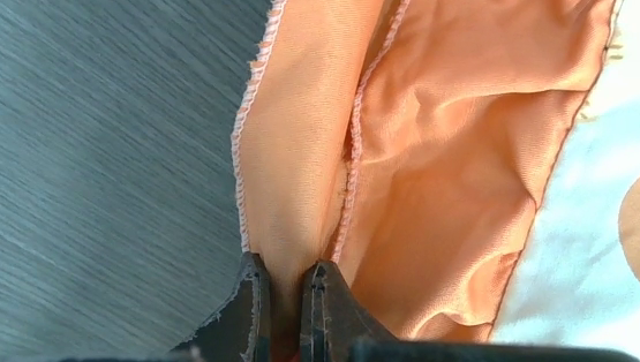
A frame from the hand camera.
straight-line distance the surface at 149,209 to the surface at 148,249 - 1.9 centimeters.
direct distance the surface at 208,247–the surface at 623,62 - 19.9 centimeters.
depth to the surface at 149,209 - 21.6 centimeters.
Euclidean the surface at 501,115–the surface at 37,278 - 20.9 centimeters.
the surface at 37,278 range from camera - 20.9 centimeters.
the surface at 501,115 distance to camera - 21.2 centimeters.
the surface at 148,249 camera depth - 22.0 centimeters.
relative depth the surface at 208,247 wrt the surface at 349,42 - 8.1 centimeters.
